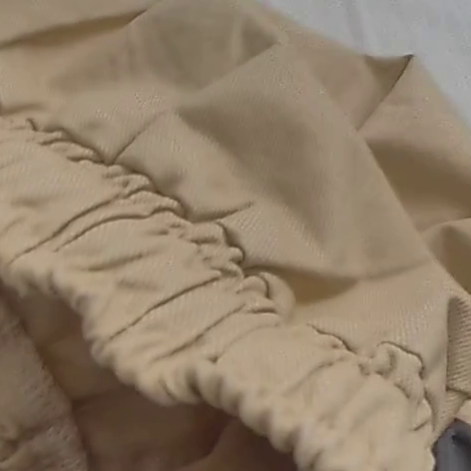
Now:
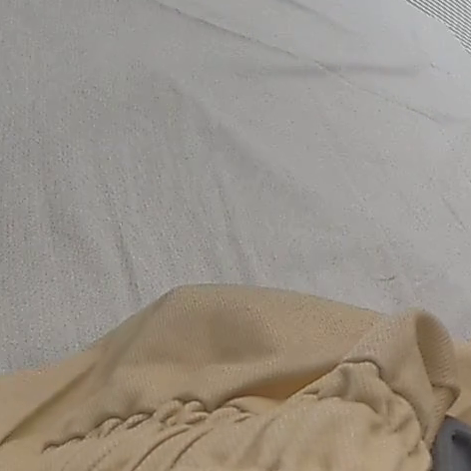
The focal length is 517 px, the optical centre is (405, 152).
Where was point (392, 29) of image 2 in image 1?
out of view
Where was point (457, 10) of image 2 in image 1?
out of view
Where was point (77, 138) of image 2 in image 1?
out of view
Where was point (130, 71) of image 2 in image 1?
out of view
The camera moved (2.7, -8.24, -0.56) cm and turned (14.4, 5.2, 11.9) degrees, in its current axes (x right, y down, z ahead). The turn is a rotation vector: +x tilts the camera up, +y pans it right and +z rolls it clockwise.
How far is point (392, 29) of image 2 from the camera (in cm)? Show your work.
Same point in image 1: out of view, so can't triangulate
Depth by eye ~ 105.5 cm
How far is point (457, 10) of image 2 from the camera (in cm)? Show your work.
Same point in image 1: out of view, so can't triangulate
Depth by eye ~ 169.3 cm
